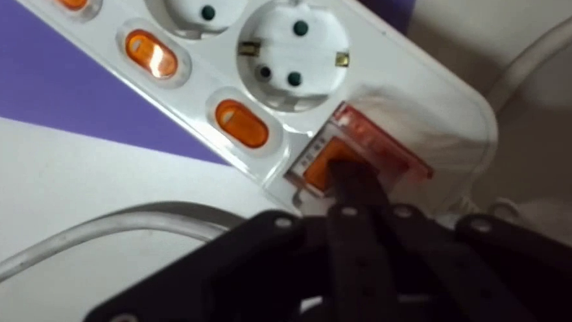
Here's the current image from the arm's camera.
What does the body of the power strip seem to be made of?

white plastic

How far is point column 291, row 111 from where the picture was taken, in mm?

approximately 171 mm

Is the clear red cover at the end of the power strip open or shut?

open

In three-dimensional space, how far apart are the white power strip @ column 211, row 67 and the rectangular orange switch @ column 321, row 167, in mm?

approximately 54 mm

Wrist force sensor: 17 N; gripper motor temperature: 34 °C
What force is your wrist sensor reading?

My wrist force sensor reads 17 N.

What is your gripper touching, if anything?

the rectangular orange switch

